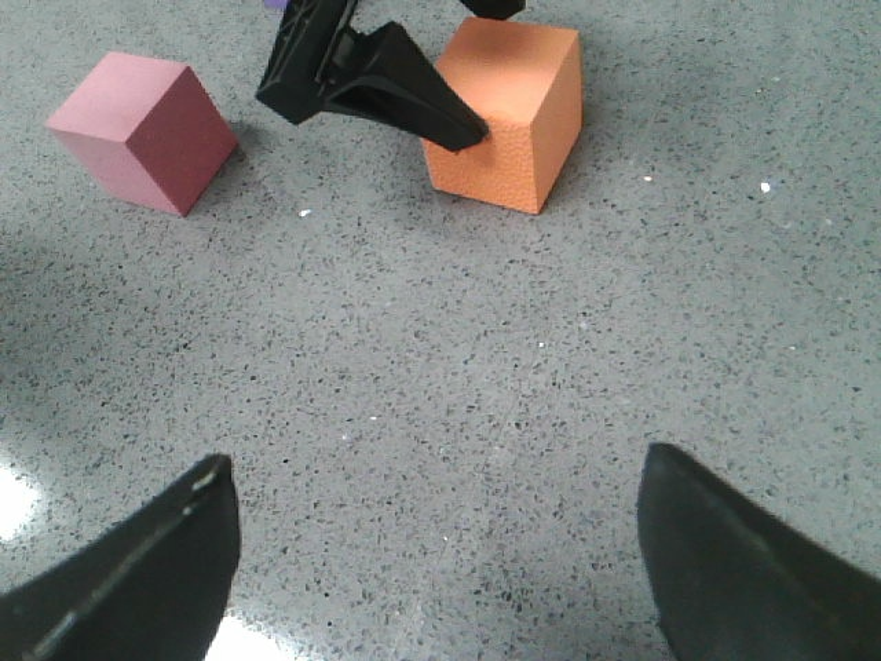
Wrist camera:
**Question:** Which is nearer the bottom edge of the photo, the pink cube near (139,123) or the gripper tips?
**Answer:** the gripper tips

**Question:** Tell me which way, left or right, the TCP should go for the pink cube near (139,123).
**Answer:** left

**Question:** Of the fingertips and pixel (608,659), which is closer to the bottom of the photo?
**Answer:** pixel (608,659)

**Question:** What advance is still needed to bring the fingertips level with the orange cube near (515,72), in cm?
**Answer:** 23.0cm

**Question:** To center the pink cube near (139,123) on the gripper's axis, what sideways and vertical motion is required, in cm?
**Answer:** 15.4cm left, 4.0cm up

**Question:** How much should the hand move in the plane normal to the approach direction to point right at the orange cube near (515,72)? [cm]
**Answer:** 3.1cm right, 6.5cm up

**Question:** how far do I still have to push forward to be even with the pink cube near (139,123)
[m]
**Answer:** 0.257m

